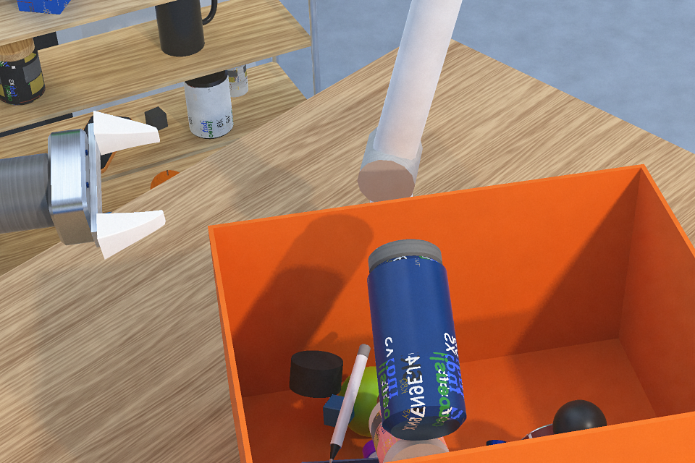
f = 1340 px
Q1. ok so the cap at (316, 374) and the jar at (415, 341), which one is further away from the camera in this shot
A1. The cap.

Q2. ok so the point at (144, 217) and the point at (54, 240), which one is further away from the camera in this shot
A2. The point at (54, 240).

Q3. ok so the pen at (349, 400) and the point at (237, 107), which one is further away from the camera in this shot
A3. The point at (237, 107).

